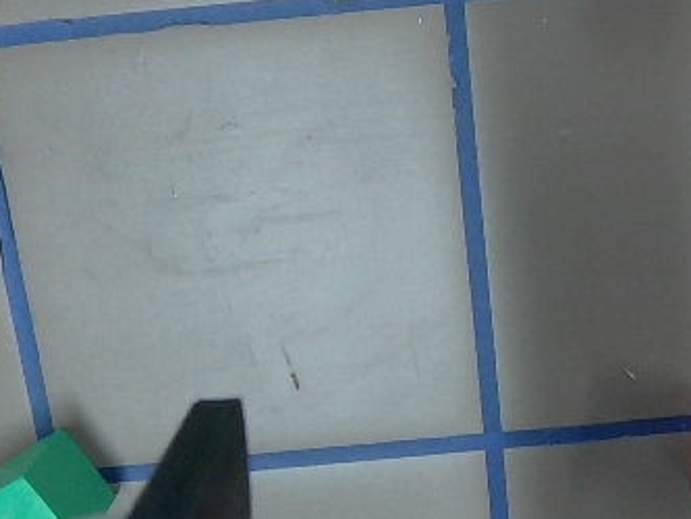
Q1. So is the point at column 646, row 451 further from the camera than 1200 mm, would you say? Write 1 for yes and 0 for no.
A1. 0

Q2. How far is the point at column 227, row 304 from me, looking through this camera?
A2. 521 mm or so.

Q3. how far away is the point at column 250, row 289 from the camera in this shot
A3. 517 mm, roughly.

